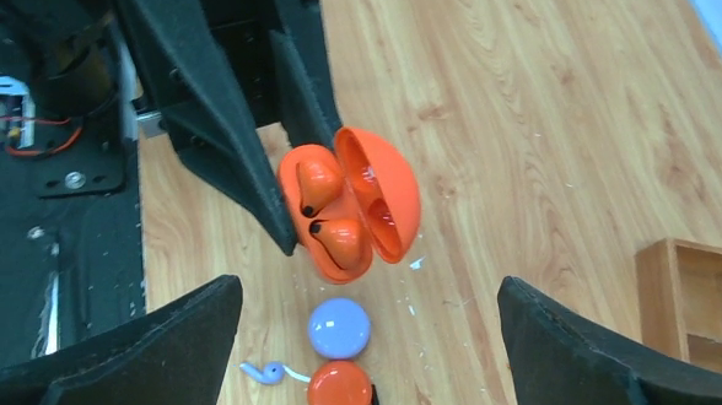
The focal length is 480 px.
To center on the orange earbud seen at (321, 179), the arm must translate left.
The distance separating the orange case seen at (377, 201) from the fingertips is one inch.
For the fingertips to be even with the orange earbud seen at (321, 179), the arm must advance one inch.
